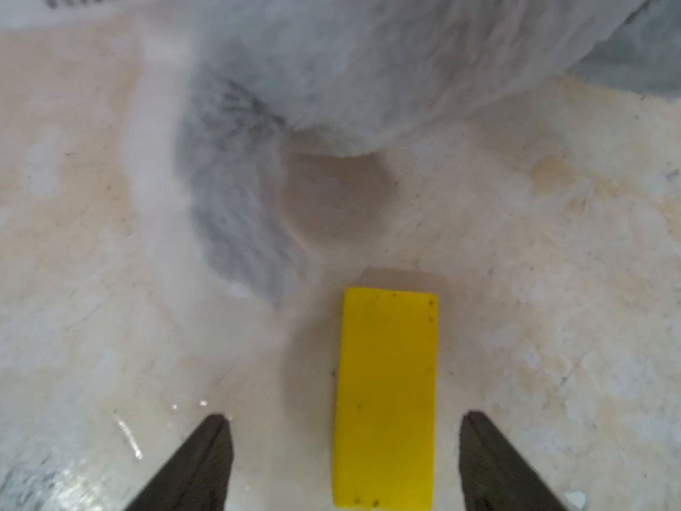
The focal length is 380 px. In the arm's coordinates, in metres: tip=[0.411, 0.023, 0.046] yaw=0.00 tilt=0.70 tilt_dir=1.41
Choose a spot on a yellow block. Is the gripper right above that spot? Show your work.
Yellow block: at (384, 431)
Where the gripper would land: (333, 411)
Gap right in the picture ≈ 0.015 m
Gap up in the picture ≈ -0.006 m
Picture right, in the arm's axes = (cos(yaw), sin(yaw)) = (cos(0.00), sin(0.00)) = (1.000, 0.000)
Picture up, in the arm's axes = (-sin(yaw), cos(yaw)) = (0.000, 1.000)
Move = gap right × picture right + gap up × picture up = 0.015 × (1.000, 0.000) + (-0.006) × (0.000, 1.000) = (0.015, -0.006) m
New position = tip + move = (0.411, 0.023) + (0.015, -0.006) = (0.426, 0.017) m
Distance to move = √(0.015² + (-0.006)²) = 0.016 m
Lined up (within 0.02 m)? 0.016 < 0.02, so yes
